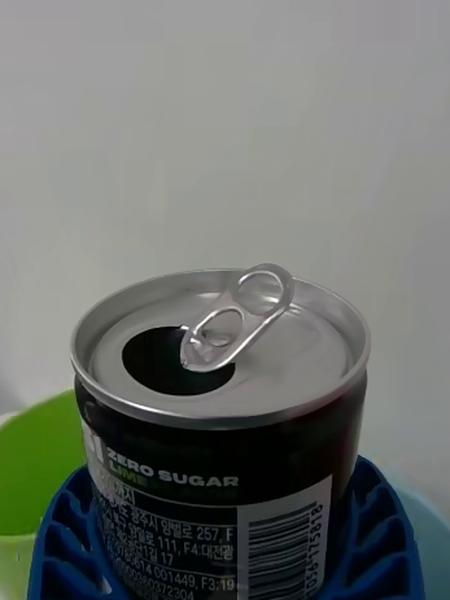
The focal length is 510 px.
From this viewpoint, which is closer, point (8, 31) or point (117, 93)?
point (117, 93)

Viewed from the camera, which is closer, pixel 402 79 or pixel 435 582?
pixel 402 79

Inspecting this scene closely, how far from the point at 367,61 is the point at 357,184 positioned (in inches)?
2.18

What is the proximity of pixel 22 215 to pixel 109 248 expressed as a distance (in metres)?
0.151

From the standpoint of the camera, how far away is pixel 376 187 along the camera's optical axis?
0.241 m

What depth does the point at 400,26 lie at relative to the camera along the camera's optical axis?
8.03 inches

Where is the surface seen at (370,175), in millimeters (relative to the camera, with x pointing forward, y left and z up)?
(241, -69, 59)

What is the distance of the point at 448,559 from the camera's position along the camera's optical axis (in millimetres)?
230

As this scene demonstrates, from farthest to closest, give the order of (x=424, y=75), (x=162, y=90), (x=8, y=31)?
1. (x=8, y=31)
2. (x=162, y=90)
3. (x=424, y=75)

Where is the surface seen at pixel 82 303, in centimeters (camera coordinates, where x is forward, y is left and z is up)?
(51.2, 14.3, -0.4)

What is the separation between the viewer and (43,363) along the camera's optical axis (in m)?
0.660

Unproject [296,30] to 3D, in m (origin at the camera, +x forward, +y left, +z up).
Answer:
(0.235, -0.033, 0.126)

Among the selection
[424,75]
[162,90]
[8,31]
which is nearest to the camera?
[424,75]

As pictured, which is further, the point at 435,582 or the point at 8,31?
the point at 8,31

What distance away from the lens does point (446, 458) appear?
285 millimetres

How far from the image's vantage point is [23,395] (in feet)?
2.546

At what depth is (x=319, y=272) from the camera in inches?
11.31

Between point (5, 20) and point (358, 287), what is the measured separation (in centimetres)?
34.5

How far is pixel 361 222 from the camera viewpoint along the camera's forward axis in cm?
25.5

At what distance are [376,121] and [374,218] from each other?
1.81 inches

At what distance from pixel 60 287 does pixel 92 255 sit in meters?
0.098

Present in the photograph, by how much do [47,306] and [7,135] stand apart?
0.194 m

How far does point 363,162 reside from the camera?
241 millimetres
